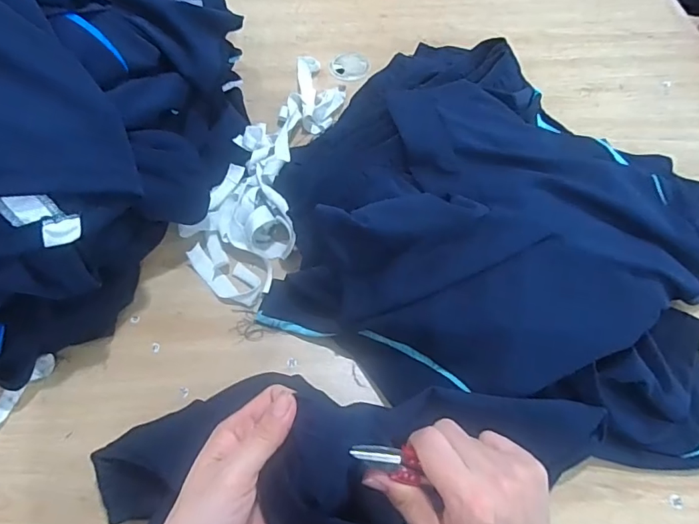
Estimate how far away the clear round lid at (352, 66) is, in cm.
78.4
